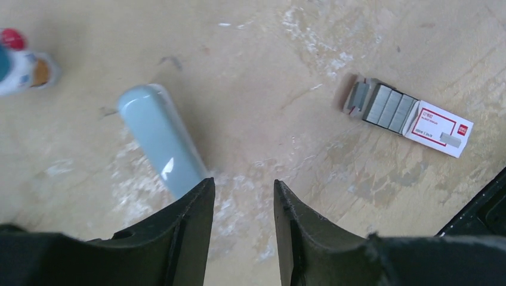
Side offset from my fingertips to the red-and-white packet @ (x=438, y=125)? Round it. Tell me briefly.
Around 7 inches to the right.
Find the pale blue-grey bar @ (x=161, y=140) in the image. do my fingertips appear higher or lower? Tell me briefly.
The fingertips are lower in the image.
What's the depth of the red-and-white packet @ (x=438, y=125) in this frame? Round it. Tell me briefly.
Approximately 10 inches.
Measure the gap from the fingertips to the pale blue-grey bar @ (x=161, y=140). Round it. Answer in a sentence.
The gap is 3 inches.
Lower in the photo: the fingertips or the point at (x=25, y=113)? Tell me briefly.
The fingertips are lower in the photo.
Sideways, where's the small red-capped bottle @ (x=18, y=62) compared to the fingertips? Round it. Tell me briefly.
Probably 6 inches to the left.
